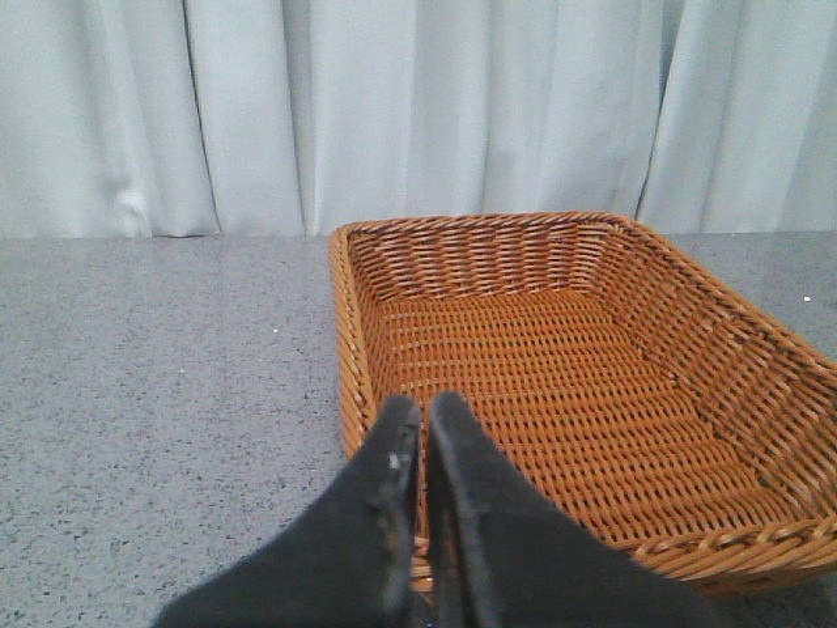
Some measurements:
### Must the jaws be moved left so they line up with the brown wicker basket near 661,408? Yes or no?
no

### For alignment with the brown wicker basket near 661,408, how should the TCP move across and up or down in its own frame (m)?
0.144m right and 0.126m down

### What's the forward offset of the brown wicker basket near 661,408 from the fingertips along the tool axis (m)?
0.228m

